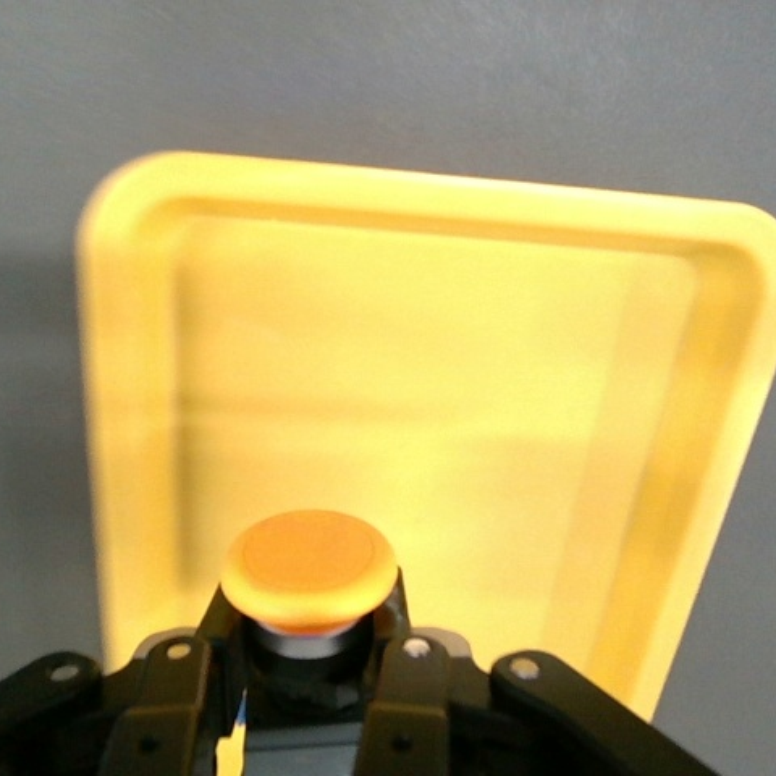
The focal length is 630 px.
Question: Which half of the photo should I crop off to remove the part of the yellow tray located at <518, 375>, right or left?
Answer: right

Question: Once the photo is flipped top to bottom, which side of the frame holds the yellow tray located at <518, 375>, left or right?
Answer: right

